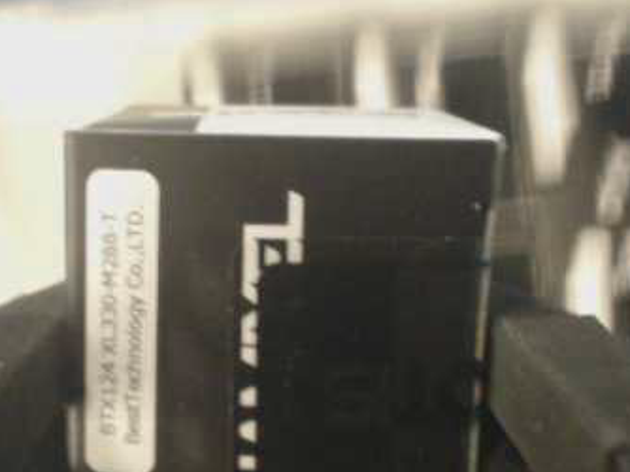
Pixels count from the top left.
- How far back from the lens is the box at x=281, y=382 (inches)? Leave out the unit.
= 5.3
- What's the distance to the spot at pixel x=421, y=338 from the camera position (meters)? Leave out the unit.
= 0.134
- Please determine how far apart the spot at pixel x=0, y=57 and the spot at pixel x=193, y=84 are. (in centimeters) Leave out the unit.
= 6.4
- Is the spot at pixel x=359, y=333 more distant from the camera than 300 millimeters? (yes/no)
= no
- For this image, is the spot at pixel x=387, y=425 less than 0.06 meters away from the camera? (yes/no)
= no
